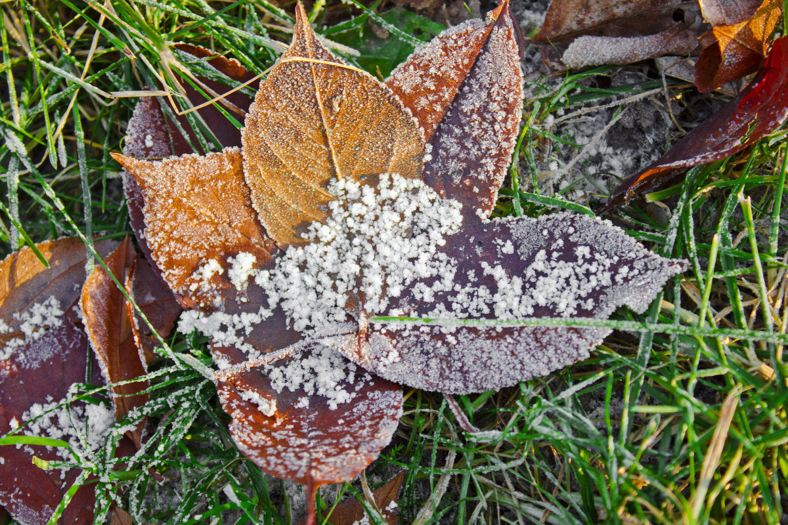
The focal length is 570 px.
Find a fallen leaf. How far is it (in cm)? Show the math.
Pixel: (170, 130)
Endpoints: (129, 222), (227, 58)
Apparent size = √((227 - 129)² + (222 - 58)²) = 191 px
True size ≈ 4.3 cm
Depth = focal length · true size / apparent size = 570 · 4.3 / 191 = 12.8 cm
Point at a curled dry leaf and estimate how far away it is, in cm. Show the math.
Pixel: (320, 134)
Endpoints: (261, 222), (362, 73)
Apparent size = √((362 - 261)² + (222 - 73)²) = 180 px
True size ≈ 3.5 cm
Depth = focal length · true size / apparent size = 570 · 3.5 / 180 = 11.1 cm
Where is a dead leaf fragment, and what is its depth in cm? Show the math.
Pixel: (121, 327)
Endpoints: (123, 241), (137, 446)
Apparent size = √((137 - 123)² + (446 - 241)²) = 205 px
True size ≈ 4.5 cm
Depth = focal length · true size / apparent size = 570 · 4.5 / 205 = 12.5 cm
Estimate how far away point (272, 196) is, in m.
0.11
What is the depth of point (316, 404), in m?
0.11
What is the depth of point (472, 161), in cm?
11.3
